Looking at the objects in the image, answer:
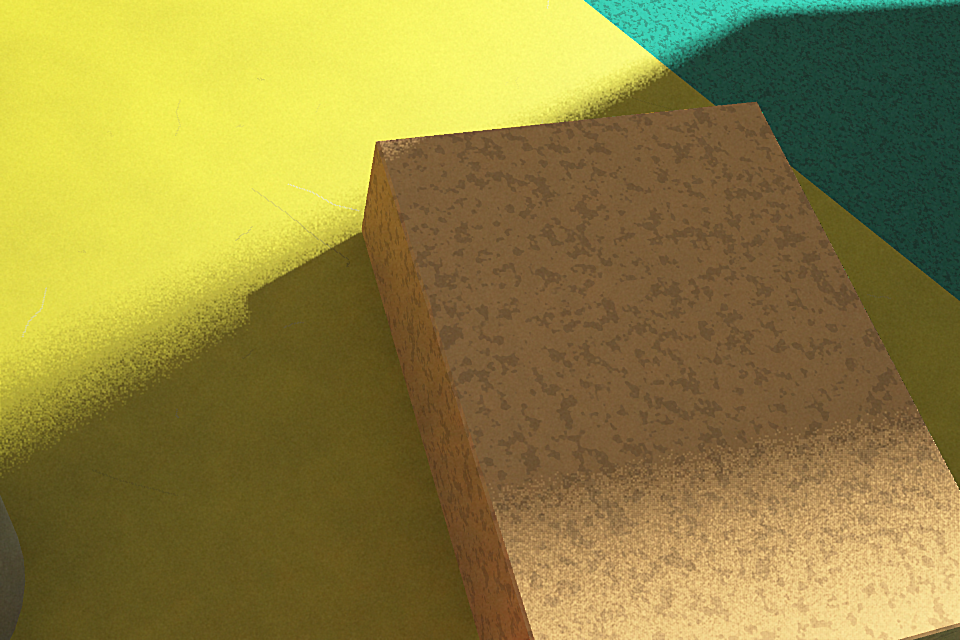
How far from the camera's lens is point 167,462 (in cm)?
31.8

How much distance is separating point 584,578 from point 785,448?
6.9 cm

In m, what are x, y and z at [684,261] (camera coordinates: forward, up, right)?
(0.331, 0.017, 0.059)

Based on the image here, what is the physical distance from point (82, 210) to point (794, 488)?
0.746ft

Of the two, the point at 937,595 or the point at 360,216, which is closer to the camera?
the point at 937,595

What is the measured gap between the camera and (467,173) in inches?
13.14

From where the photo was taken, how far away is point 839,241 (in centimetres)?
40.8

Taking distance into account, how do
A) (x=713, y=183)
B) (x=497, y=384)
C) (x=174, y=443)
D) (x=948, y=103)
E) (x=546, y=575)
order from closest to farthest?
(x=546, y=575) < (x=497, y=384) < (x=174, y=443) < (x=713, y=183) < (x=948, y=103)

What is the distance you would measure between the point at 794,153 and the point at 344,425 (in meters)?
0.205

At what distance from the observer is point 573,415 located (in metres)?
0.297

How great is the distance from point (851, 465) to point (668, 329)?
6.0 centimetres

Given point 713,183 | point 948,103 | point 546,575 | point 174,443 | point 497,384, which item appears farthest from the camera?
point 948,103

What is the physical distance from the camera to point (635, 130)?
0.355 metres

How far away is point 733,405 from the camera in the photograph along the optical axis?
1.011ft

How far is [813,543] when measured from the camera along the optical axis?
29.0cm

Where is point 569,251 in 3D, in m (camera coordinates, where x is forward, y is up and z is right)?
(0.325, 0.019, 0.025)

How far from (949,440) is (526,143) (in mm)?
168

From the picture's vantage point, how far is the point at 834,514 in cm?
29.6

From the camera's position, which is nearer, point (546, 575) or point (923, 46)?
point (546, 575)

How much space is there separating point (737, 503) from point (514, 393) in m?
0.063

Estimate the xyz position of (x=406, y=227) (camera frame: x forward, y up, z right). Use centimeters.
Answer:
(31.9, 2.6, -2.0)

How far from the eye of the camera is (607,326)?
314mm

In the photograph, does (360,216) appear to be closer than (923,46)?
Yes
